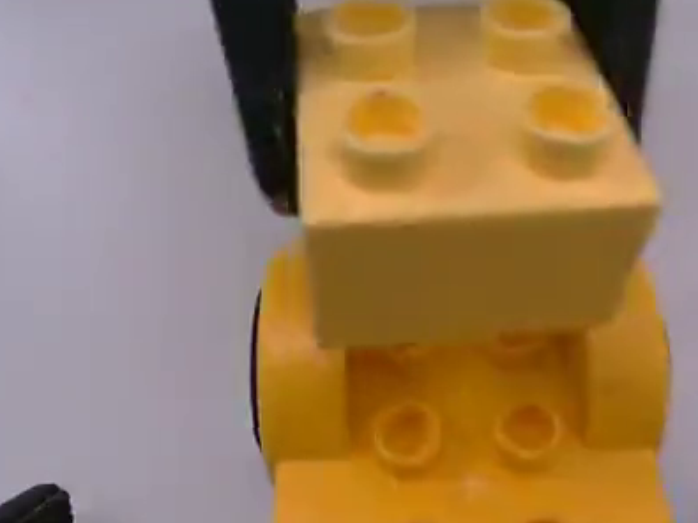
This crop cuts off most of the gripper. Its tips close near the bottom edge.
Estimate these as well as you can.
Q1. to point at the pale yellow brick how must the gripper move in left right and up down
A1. 0.5 centimeters to the right, 5.3 centimeters up

